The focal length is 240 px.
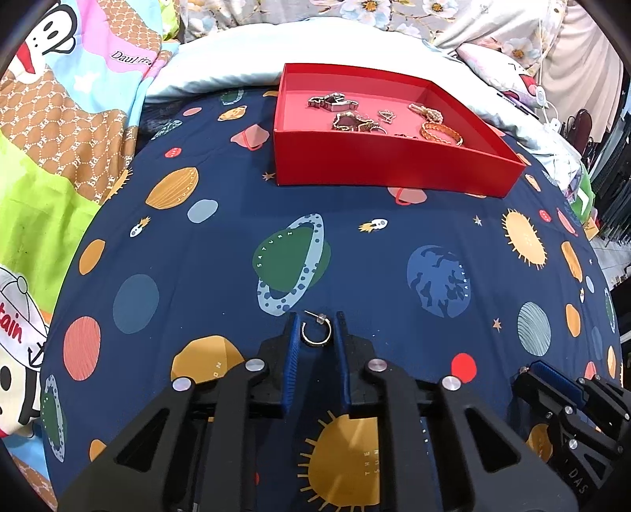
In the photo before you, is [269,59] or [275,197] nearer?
[275,197]

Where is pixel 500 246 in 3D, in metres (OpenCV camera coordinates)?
(0.161, -0.008, 0.167)

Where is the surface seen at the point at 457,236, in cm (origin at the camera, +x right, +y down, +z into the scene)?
(11.2, -1.5, 16.8)

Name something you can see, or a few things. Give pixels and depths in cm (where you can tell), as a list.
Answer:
- silver hoop earring [315,334]
- red tray [387,173]: 17.7 cm
- pale blue pillow [252,66]: 28.9 cm

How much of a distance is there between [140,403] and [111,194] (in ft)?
0.666

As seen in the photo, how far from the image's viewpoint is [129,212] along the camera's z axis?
0.535ft

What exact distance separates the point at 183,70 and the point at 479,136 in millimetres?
487

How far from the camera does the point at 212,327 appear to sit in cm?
12.2

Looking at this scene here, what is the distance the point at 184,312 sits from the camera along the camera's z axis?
12.4cm

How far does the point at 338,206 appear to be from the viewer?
175 millimetres

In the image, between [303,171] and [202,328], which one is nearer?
[202,328]

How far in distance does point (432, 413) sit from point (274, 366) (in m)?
0.058

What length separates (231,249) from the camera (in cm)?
14.9

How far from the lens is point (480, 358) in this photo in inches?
4.65

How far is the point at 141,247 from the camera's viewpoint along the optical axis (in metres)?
0.145

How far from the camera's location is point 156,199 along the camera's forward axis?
0.171 metres

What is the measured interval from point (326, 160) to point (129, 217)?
0.169 m

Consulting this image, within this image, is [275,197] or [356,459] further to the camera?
[275,197]
